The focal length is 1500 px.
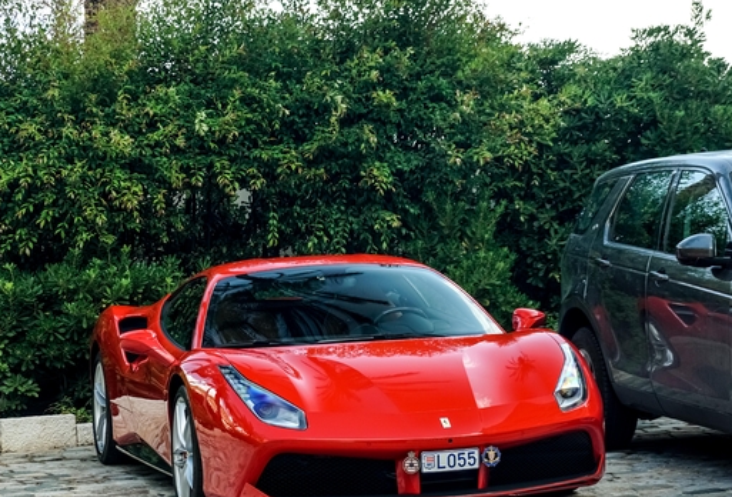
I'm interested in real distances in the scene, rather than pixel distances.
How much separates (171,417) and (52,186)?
518 cm

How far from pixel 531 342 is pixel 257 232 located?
6415 millimetres

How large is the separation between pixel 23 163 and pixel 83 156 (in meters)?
0.52

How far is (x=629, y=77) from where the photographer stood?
15.5m

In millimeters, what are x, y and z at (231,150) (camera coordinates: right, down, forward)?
(-1191, -868, 13391)

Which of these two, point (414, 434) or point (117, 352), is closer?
point (414, 434)

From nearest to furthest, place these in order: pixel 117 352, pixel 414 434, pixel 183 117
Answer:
pixel 414 434, pixel 117 352, pixel 183 117

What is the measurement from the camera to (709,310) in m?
8.30

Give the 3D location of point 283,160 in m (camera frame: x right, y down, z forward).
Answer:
(-0.74, -0.78, 13.47)

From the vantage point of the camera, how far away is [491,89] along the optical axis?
14515 mm

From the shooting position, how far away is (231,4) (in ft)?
45.1

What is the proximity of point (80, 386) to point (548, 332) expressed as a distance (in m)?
5.40

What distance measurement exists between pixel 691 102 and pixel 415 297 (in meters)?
7.29

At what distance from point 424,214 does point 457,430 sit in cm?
734

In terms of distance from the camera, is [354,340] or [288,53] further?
[288,53]

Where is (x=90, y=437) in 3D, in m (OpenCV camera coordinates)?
(-2.11, 1.45, 11.59)

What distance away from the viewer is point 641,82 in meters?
15.1

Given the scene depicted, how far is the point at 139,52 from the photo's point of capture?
1358 centimetres

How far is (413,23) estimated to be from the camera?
46.6ft

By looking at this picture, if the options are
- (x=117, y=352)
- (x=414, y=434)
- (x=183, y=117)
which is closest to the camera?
(x=414, y=434)

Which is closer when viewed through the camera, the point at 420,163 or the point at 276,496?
the point at 276,496

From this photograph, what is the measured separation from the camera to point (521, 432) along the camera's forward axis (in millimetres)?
7119

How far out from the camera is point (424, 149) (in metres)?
14.2
